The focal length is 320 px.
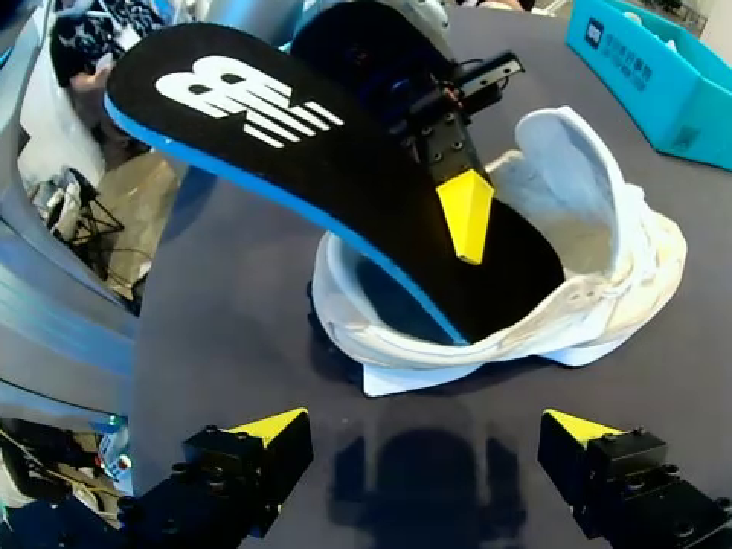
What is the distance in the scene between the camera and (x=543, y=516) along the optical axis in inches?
5.88

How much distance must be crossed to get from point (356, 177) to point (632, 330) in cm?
20.9

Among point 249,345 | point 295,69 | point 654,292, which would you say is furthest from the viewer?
point 249,345

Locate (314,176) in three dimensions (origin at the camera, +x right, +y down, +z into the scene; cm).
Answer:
(-1.5, -2.8, 8.9)

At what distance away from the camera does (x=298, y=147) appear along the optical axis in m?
0.09

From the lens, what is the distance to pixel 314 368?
0.23m

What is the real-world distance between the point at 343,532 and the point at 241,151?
23.3 cm

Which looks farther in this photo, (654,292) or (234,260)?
(234,260)

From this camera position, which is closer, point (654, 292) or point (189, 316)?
point (654, 292)

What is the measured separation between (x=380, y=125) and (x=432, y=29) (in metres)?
0.11

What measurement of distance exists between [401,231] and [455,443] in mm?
157

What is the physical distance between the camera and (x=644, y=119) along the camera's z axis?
0.924 ft

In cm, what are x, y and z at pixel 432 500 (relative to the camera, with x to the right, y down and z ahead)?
(3.8, 15.2, 17.3)

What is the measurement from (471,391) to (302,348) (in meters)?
0.13

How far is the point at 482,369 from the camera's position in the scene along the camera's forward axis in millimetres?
208

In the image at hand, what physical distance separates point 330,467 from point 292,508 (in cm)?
4.8

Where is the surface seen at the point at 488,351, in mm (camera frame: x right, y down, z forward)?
(56, 35, 137)

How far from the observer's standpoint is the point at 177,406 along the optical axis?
24.0cm

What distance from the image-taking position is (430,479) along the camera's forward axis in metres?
0.18

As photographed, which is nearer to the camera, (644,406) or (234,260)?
(644,406)

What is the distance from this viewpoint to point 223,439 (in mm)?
72

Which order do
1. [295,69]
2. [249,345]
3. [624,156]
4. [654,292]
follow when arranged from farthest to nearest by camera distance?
[624,156] → [249,345] → [654,292] → [295,69]

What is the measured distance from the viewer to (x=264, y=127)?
0.08 m
